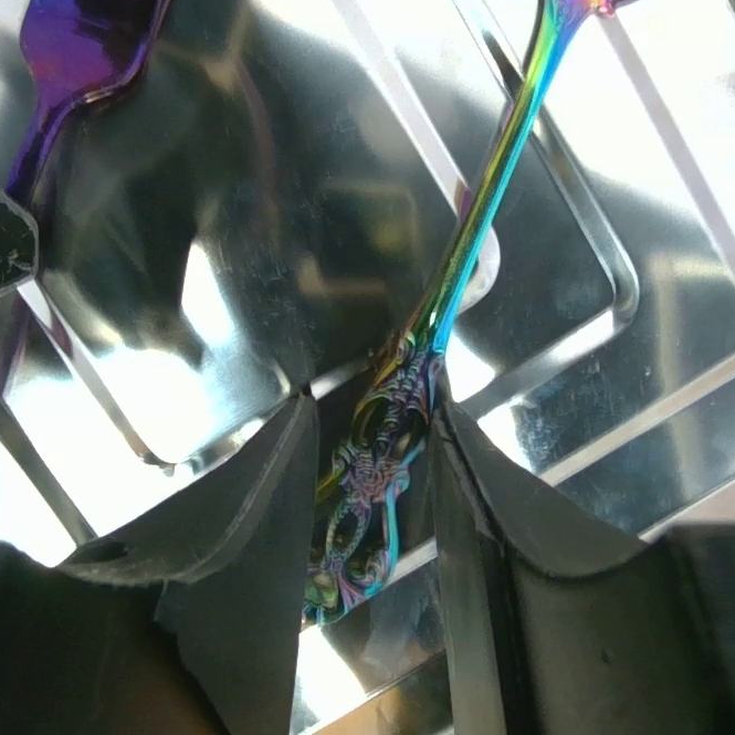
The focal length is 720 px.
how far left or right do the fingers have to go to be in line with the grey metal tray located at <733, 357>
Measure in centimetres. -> Close to 7.9 centimetres to the right.
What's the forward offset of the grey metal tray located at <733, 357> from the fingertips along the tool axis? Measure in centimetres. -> 1.3 centimetres from the fingertips.
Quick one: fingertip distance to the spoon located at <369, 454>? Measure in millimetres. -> Estimated at 8 millimetres.
